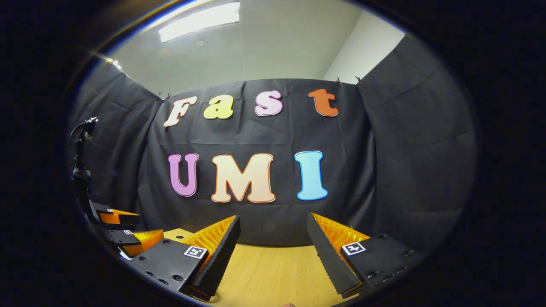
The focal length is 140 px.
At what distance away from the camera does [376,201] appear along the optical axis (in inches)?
26.78

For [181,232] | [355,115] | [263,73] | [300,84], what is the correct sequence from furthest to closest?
[263,73]
[300,84]
[355,115]
[181,232]

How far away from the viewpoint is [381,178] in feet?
2.25

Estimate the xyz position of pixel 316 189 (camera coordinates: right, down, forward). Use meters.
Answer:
(0.239, 0.203, 0.711)

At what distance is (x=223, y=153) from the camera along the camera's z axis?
78.4cm

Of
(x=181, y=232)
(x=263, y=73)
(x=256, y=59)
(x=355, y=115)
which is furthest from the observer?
(x=263, y=73)

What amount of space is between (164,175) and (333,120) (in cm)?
128.0

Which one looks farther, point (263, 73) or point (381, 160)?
point (263, 73)

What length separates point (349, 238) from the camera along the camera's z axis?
7.8 cm

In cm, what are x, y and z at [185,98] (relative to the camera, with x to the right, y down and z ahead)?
(-82.2, -62.5, 98.6)

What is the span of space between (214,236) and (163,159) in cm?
103.7

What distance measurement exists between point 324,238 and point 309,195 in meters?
0.66

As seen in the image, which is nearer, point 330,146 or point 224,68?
point 330,146

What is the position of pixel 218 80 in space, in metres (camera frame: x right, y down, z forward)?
(-1.205, -1.904, 2.394)

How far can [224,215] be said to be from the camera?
2.233 ft

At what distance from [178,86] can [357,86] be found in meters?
3.58

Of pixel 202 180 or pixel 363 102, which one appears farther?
pixel 363 102

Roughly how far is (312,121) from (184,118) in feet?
3.20

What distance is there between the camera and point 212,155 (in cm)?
78.0

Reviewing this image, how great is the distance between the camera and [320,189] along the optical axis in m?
0.71

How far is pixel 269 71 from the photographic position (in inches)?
87.95

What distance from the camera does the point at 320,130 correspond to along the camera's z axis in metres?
0.83

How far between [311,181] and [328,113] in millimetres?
548
